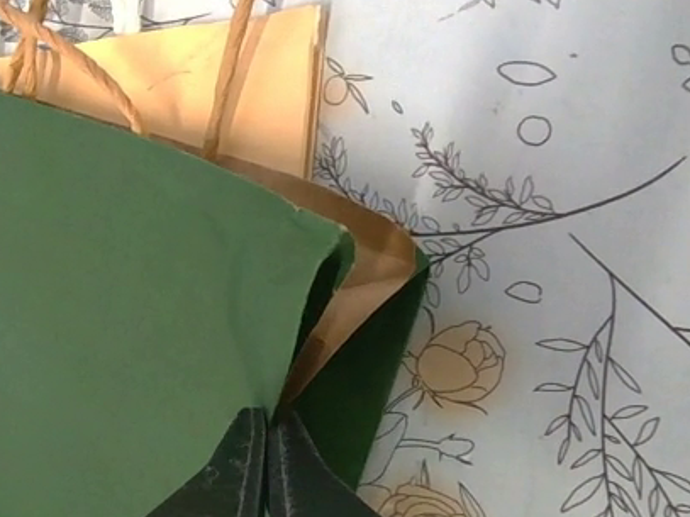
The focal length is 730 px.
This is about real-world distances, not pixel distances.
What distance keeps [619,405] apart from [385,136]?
7.2 centimetres

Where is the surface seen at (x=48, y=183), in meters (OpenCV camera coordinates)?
(-0.087, -0.022, 0.209)

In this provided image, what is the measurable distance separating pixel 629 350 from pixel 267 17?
11.1cm

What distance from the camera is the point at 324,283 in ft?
0.465

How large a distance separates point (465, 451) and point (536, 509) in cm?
1.7

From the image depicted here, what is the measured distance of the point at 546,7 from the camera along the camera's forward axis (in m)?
0.143

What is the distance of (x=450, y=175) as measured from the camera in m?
0.152

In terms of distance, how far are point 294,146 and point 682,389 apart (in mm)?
95

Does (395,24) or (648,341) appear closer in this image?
(648,341)

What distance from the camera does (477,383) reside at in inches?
5.78

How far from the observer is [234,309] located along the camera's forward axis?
16.7 centimetres

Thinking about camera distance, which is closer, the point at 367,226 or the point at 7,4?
the point at 367,226

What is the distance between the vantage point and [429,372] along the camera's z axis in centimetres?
15.2

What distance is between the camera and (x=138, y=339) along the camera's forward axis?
0.618 feet

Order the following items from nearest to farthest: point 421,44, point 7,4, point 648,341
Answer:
point 648,341 → point 421,44 → point 7,4

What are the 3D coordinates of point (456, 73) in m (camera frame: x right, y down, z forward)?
(0.022, -0.037, 0.153)

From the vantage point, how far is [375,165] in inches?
6.39

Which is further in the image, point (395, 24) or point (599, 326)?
point (395, 24)

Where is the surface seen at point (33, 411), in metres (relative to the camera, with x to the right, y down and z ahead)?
(-0.097, 0.047, 0.216)

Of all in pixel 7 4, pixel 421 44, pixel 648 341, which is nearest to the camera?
pixel 648 341

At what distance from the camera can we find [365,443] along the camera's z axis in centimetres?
15.7

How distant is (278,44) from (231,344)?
0.233ft
